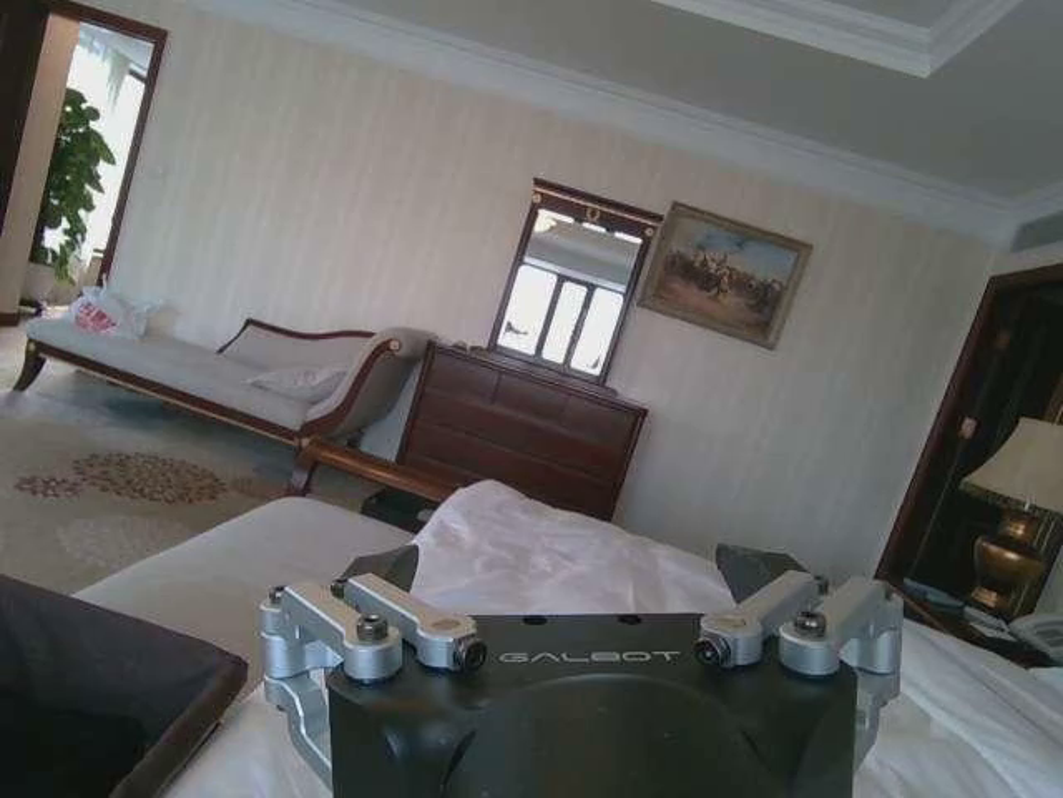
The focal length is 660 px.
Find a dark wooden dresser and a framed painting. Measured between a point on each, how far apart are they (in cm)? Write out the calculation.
Dark wooden dresser: at (507, 423), depth: about 323.9 cm
Framed painting: at (724, 275), depth: about 352.2 cm
Gap in the image plane: about 140.1 cm
Depth gap = 352.2 - 323.9 = 28.3 cm
Straight-line distance = sqrt(gap in the image plane^2 + depth gap^2) = sqrt(140.1^2 + 28.3^2) = 142.9 cm
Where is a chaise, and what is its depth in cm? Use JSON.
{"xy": [193, 378], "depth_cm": 309.0}
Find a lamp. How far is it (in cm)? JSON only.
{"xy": [1020, 481], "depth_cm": 222.0}
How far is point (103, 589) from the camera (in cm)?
111.0
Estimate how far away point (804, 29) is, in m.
2.497
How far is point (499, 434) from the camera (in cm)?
324.7
